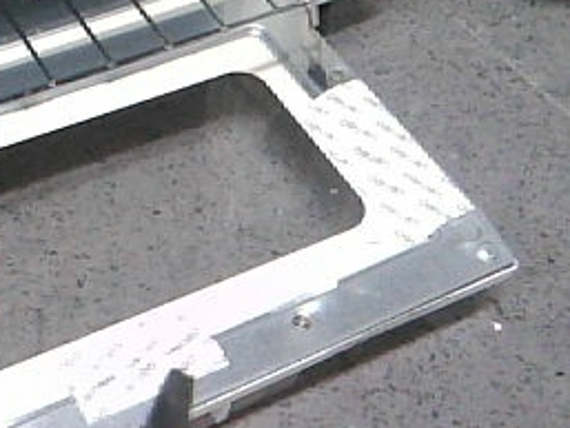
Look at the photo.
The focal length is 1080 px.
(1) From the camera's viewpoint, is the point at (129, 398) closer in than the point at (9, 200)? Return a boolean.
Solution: True
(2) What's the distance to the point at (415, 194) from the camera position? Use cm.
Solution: 40.0 centimetres
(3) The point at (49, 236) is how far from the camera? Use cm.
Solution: 41.2 centimetres
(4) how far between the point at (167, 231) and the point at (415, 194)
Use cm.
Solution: 9.6 centimetres
